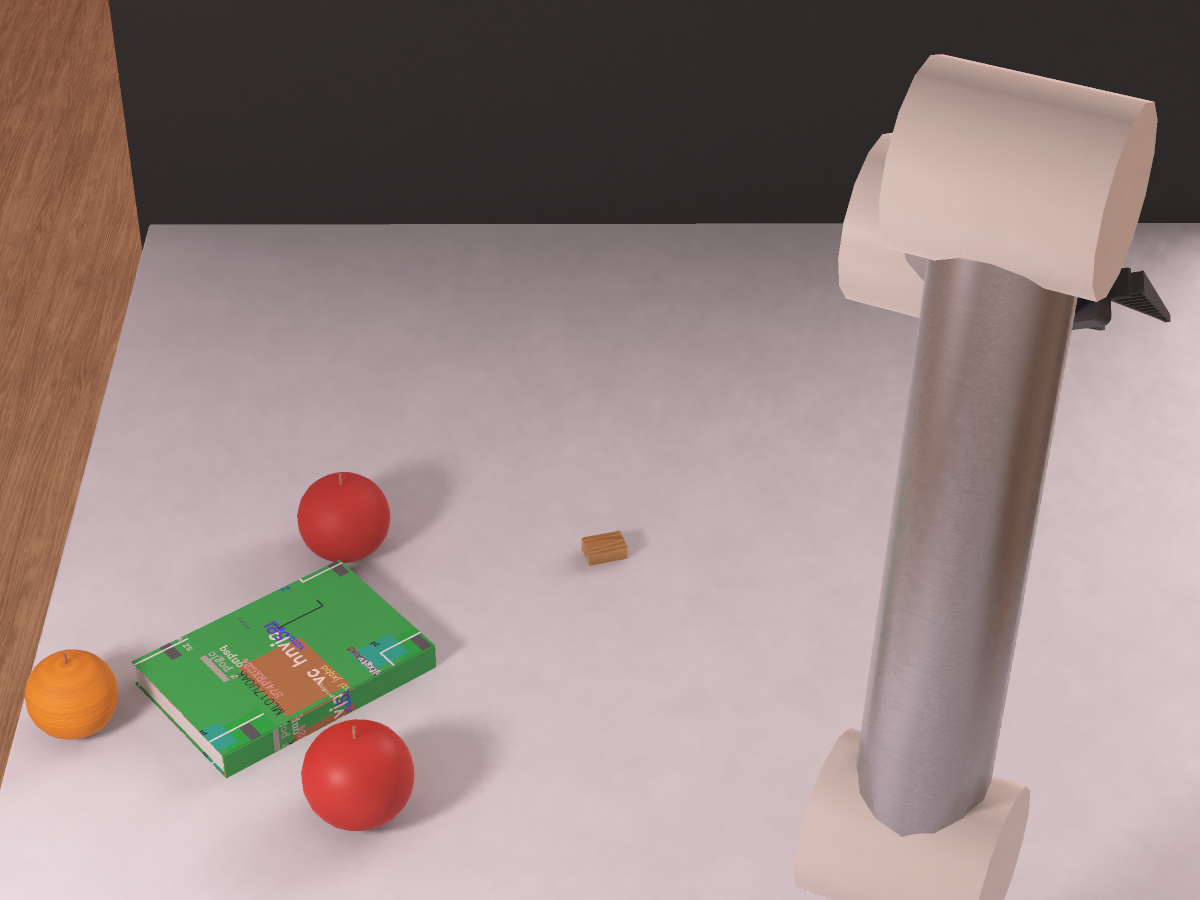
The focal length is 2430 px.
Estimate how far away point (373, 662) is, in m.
1.900
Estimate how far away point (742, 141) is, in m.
2.392
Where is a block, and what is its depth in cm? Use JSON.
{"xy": [604, 548], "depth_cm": 202.4}
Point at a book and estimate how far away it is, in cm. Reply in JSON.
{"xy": [283, 667], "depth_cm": 189.5}
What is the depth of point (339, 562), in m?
1.995
